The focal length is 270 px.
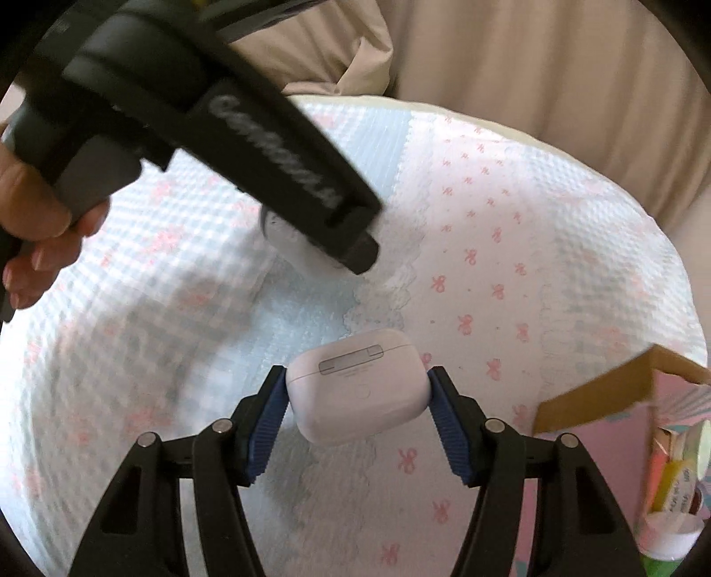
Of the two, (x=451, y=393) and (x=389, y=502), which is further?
(x=389, y=502)

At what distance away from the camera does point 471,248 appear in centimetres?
20.8

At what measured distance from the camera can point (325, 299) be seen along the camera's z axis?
0.605 ft

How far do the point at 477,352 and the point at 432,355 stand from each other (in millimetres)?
32

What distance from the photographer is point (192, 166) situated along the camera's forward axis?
0.909 feet

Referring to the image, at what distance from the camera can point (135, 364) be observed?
154 millimetres

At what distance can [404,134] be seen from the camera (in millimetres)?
305

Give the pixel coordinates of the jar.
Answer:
[289, 244]

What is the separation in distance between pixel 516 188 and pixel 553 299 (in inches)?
5.89

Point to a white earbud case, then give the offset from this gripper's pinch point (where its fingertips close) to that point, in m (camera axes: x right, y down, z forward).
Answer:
(360,391), offset (0.000, -0.003, -0.029)

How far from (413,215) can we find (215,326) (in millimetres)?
185

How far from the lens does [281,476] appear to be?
0.13 m

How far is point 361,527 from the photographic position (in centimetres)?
11.3

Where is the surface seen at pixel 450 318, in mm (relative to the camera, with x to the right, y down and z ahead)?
(63, 11, 178)

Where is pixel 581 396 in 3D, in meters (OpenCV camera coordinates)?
(0.120, 0.050, 0.102)

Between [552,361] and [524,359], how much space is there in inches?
1.04

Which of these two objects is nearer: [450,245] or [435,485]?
[435,485]

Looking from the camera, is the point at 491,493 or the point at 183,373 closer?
the point at 491,493

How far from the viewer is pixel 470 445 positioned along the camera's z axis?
67mm
